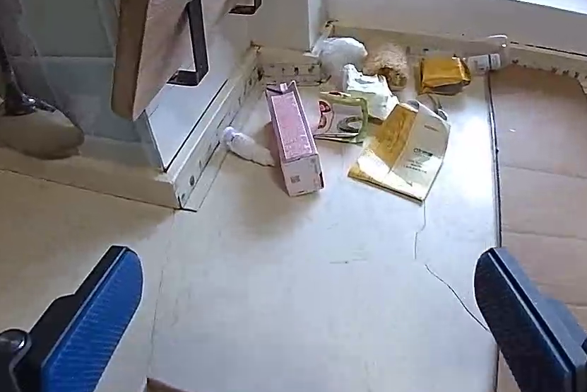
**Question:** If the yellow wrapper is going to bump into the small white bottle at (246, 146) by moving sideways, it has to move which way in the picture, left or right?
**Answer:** left

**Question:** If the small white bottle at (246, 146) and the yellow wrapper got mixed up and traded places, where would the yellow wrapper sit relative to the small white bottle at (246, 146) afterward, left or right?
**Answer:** left

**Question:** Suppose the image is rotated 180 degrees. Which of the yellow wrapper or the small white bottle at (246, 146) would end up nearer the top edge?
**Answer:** the small white bottle

